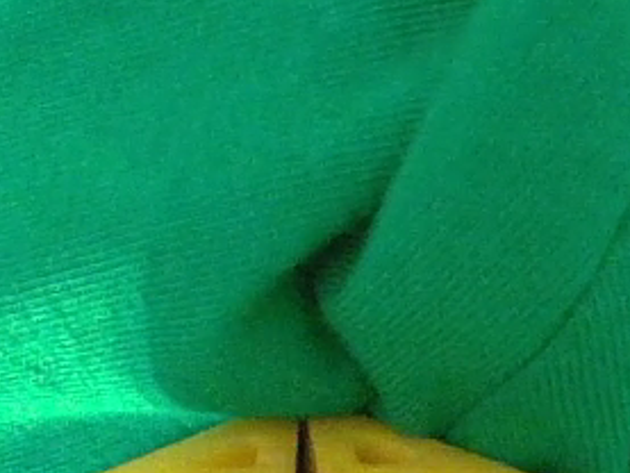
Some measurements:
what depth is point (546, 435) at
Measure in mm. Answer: I'd estimate 82 mm.
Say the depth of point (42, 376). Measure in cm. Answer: 9.0 cm or so.
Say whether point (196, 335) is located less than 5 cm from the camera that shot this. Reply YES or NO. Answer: NO.
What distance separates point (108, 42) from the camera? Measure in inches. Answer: I'd estimate 3.4 in.
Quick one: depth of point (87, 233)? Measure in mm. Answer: Looks like 85 mm.
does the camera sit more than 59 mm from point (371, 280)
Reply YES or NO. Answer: YES.
